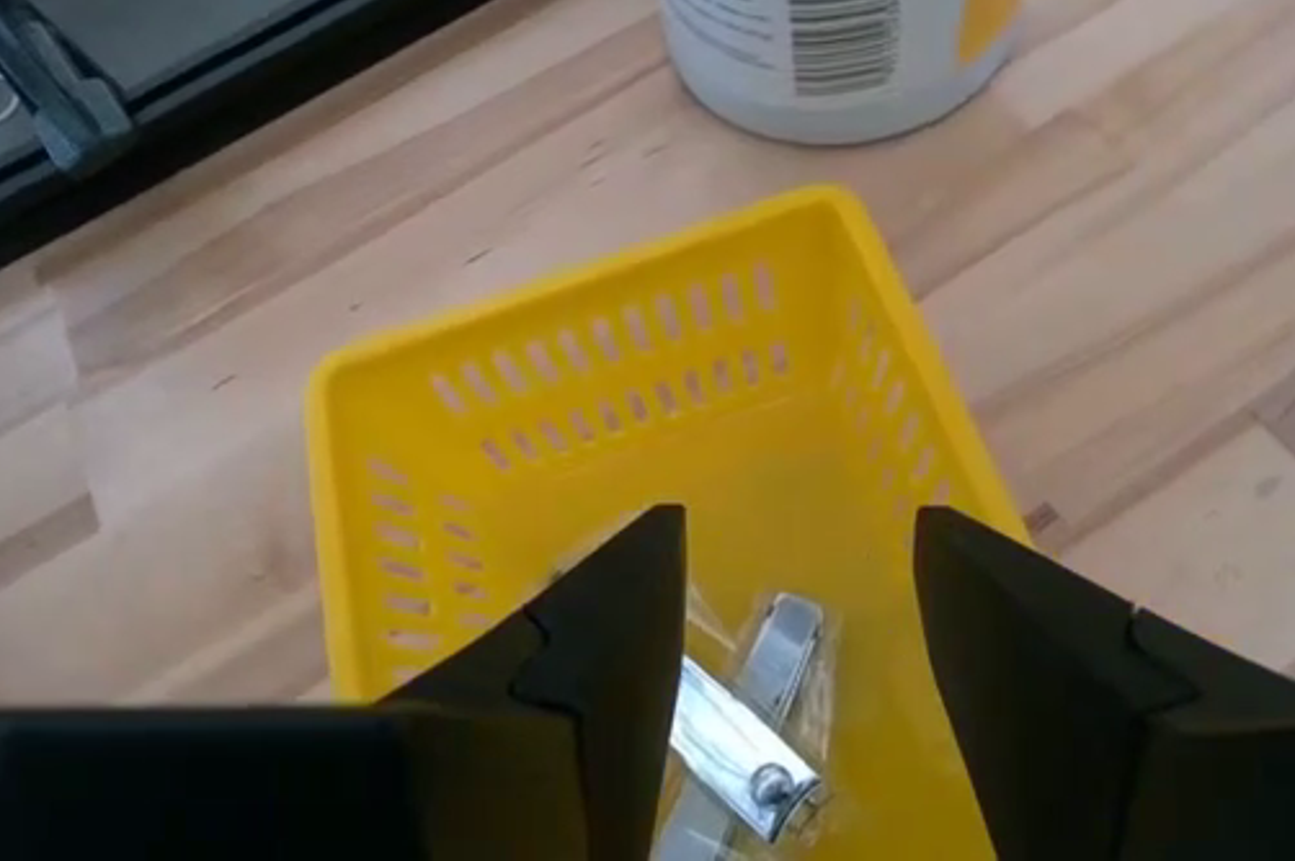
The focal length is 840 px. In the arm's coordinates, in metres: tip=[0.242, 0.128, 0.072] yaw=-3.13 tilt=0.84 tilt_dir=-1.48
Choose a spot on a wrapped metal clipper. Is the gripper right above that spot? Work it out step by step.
Wrapped metal clipper: at (762, 705)
Spot straight below the gripper: (813, 661)
Gap right in the picture ~ -0.011 m
Gap up in the picture ~ -0.008 m
Picture right, in the arm's axes = (cos(yaw), sin(yaw)) = (cos(-3.13), sin(-3.13)) = (-1.000, -0.012)
Picture up, in the arm's axes = (-sin(yaw), cos(yaw)) = (0.012, -1.000)
Move = gap right * picture right + gap up * picture up = -0.011 * (-1.000, -0.012) + (-0.008) * (0.012, -1.000) = (0.011, 0.008) m
Goal = tip + move = (0.242, 0.128) + (0.011, 0.008) = (0.253, 0.136) m
Distance to move = sqrt(0.011**2 + 0.008**2) = 0.014 m
Lined up (within 0.02 m)? 0.014 < 0.02, so yes
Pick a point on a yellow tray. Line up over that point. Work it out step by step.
Yellow tray: at (594, 295)
Spot straight below the gripper: (813, 661)
Gap right in the picture ~ -0.038 m
Gap up in the picture ~ 0.061 m
Picture right, in the arm's axes = (cos(yaw), sin(yaw)) = (cos(-3.13), sin(-3.13)) = (-1.000, -0.012)
Picture up, in the arm's axes = (-sin(yaw), cos(yaw)) = (0.012, -1.000)
Move = gap right * picture right + gap up * picture up = -0.038 * (-1.000, -0.012) + 0.061 * (0.012, -1.000) = (0.039, -0.061) m
Goal = tip + move = (0.242, 0.128) + (0.039, -0.061) = (0.281, 0.067) m
Distance to move = sqrt(0.039**2 + (-0.061)**2) = 0.072 m
Lined up before the move (within 0.02 m)? 0.072 >= 0.02, so no
